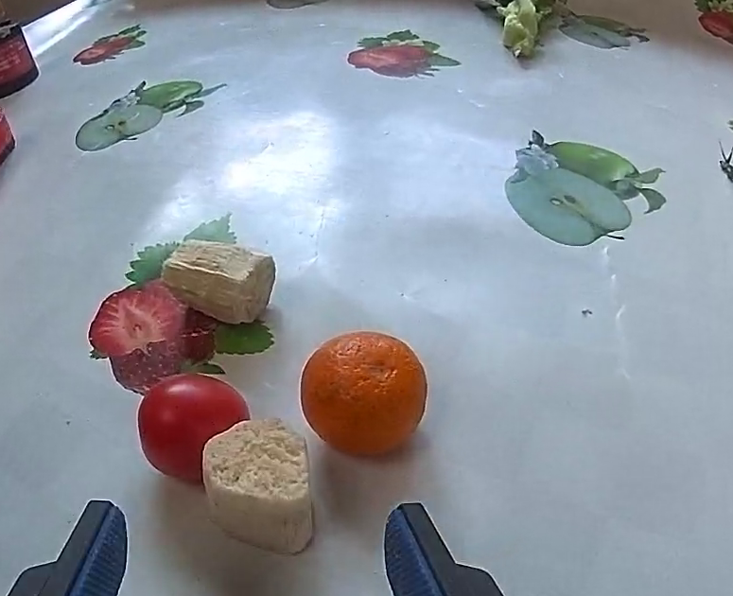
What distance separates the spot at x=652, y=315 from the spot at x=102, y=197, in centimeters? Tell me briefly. ~26.2 centimetres
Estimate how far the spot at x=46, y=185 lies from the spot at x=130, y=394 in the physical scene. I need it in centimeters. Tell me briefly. approx 17.5 centimetres
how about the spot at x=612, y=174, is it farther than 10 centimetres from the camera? yes
